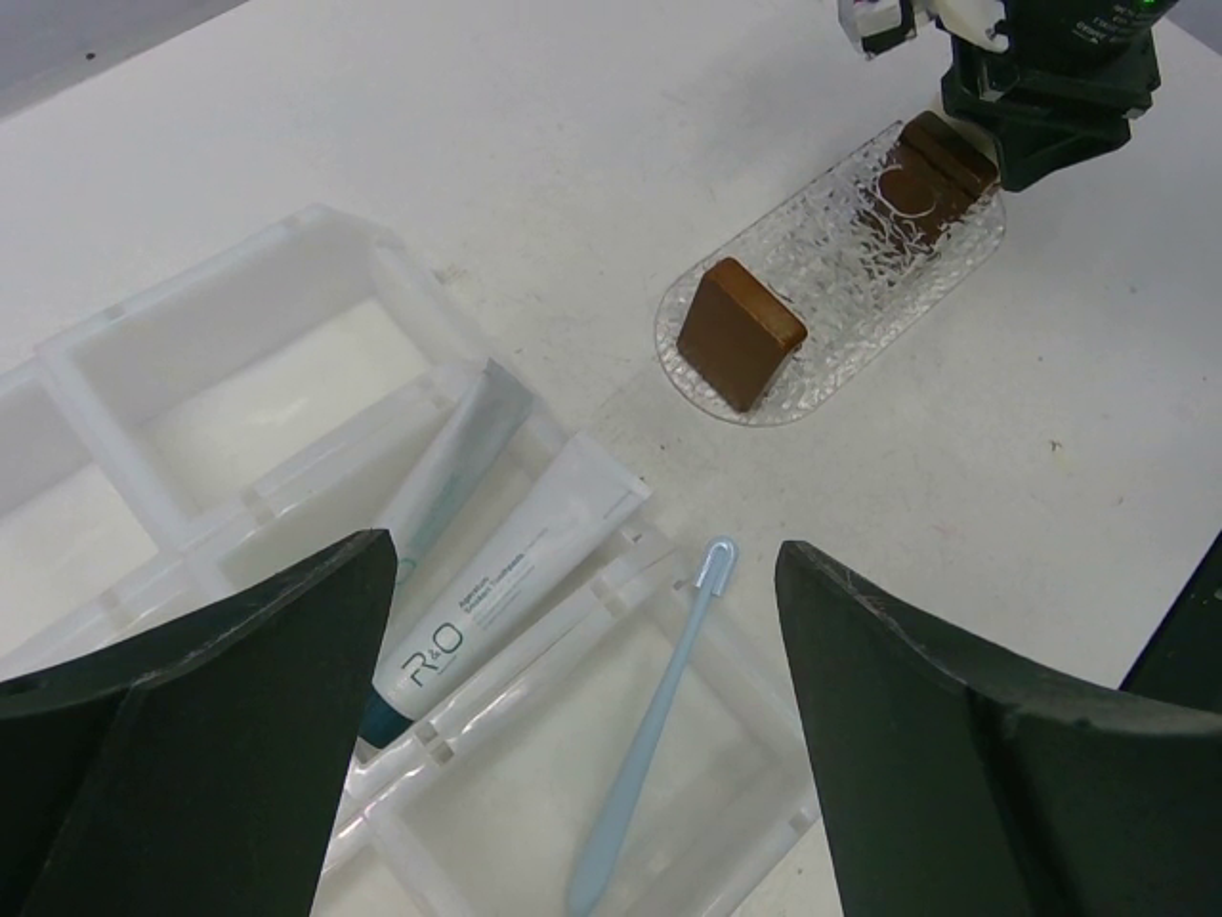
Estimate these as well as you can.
Q1. Edge to edge, how wide is the brown block at (739, 333)? Roughly is fine.
A1. 58 mm, roughly.

Q2. How far is the brown block at (739, 333) to the toothbrush at (596, 864)? Roughly is fine.
A2. About 264 mm.

